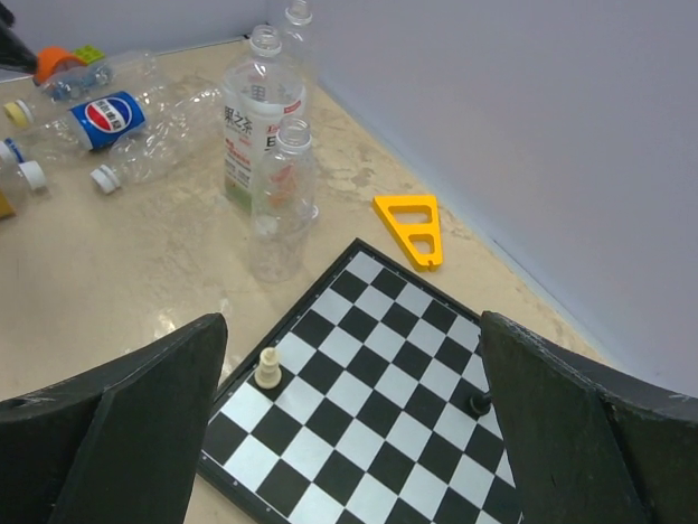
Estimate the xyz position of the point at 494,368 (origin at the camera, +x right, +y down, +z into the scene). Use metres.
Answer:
(0.045, 0.033, 0.133)

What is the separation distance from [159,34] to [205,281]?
1.761ft

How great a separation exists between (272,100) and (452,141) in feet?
0.995

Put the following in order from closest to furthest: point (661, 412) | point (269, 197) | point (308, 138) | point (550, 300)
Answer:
1. point (661, 412)
2. point (308, 138)
3. point (269, 197)
4. point (550, 300)

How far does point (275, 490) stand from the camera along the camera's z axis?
37.6 cm

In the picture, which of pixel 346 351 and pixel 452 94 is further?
pixel 452 94

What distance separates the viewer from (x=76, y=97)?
0.616 metres

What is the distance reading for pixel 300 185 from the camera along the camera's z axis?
1.361 ft

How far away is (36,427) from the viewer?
0.206ft

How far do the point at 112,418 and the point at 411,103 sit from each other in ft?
2.212

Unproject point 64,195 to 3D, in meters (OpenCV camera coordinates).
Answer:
(-0.350, -0.082, 0.541)

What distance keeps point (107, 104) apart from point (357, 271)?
0.390m

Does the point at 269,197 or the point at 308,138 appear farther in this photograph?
the point at 269,197

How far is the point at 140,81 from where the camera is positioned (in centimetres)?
63.6

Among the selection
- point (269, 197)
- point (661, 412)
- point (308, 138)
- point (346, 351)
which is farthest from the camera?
point (346, 351)

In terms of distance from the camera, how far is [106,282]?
0.484 metres

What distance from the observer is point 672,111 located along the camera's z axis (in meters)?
0.423

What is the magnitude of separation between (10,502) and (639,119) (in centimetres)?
55.1

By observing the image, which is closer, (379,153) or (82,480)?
(82,480)

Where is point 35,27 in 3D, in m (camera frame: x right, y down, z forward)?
(-0.468, -0.350, 0.663)

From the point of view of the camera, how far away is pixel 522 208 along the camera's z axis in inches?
23.56

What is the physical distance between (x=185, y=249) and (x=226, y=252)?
0.048 m

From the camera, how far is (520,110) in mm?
545
